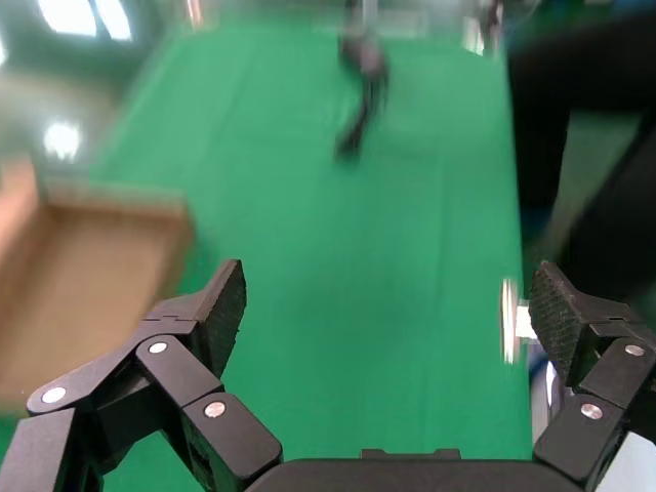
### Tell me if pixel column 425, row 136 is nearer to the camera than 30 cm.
nope

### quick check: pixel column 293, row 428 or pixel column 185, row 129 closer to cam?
pixel column 293, row 428

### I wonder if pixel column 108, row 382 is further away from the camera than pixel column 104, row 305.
nope

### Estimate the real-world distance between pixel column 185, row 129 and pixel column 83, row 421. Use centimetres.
about 59.7 cm

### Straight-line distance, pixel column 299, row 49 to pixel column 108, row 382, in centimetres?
about 70.4 cm

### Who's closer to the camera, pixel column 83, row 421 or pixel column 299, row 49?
pixel column 83, row 421

